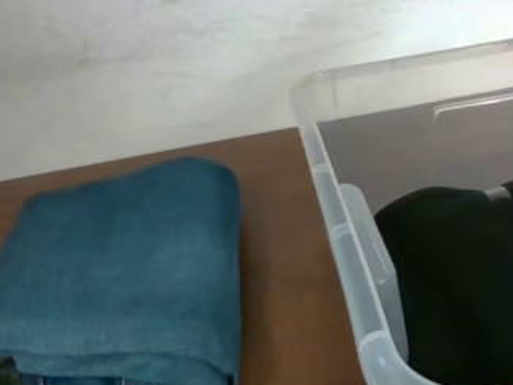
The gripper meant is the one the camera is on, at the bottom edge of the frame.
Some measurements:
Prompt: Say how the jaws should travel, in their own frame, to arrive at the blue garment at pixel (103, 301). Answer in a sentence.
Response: In the end effector's own frame, reaching the blue garment at pixel (103, 301) takes a move of 0.108m left, 0.124m down and 0.186m forward.

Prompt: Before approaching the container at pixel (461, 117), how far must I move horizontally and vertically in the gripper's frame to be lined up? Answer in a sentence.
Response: The sideways and vertical offset from the gripper's axis to the container at pixel (461, 117) is 0.129m right and 0.039m down.

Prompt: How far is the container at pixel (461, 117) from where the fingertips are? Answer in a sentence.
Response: Measured at the fingertips, my distance to the container is 0.316m.

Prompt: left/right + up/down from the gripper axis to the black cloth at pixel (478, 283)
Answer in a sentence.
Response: The alignment correction needed for the black cloth at pixel (478, 283) in the gripper frame is 0.096m right and 0.073m down.

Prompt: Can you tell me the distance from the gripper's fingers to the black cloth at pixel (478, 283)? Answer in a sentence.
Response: From the fingertips, the distance to the black cloth at pixel (478, 283) comes to 0.180m.

